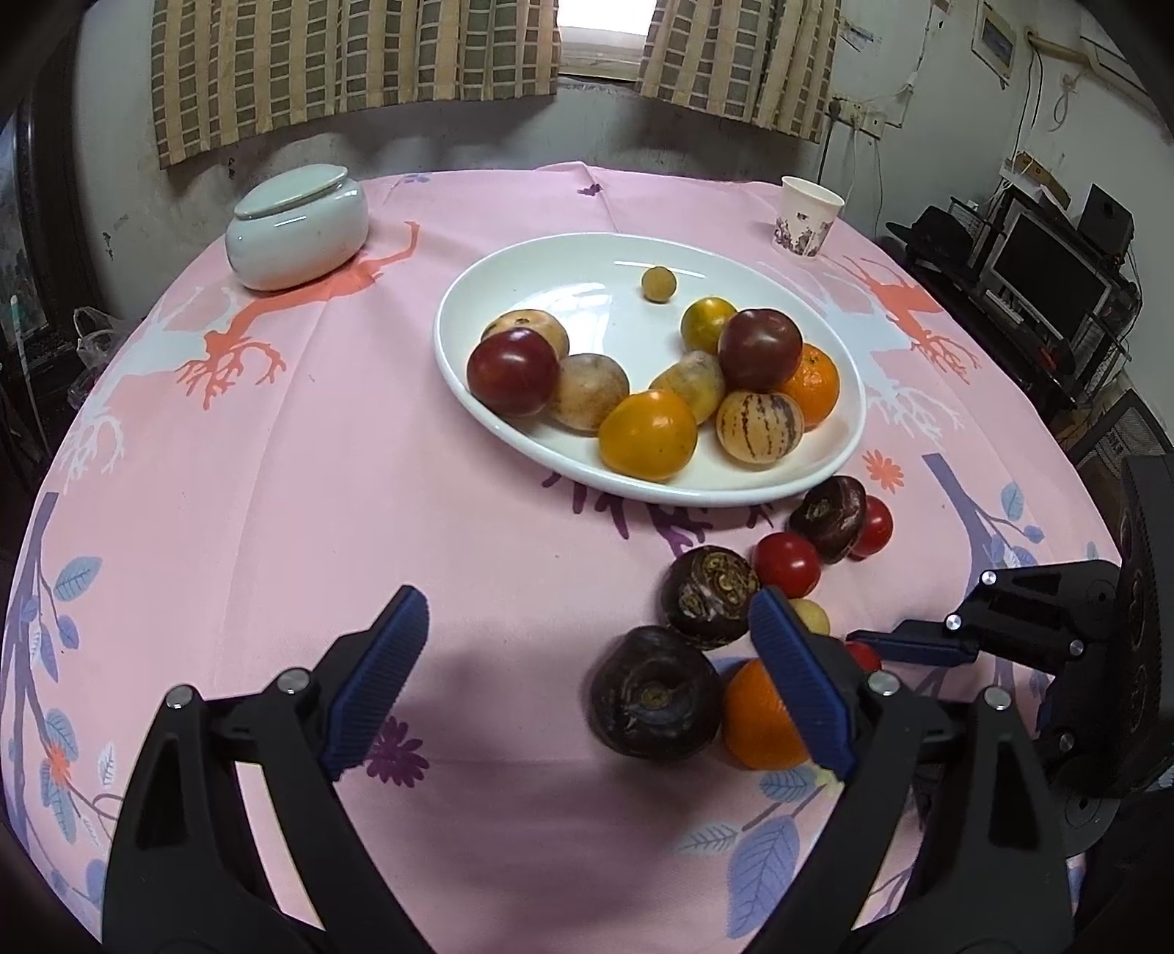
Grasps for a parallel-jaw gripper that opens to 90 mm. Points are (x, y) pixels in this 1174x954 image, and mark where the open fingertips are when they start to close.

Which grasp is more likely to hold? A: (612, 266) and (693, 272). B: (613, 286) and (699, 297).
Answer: B

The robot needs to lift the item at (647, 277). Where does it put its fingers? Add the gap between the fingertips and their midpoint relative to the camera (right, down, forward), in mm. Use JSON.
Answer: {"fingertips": [[615, 287], [698, 296]], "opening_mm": 63, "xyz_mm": [52, -128, 312]}

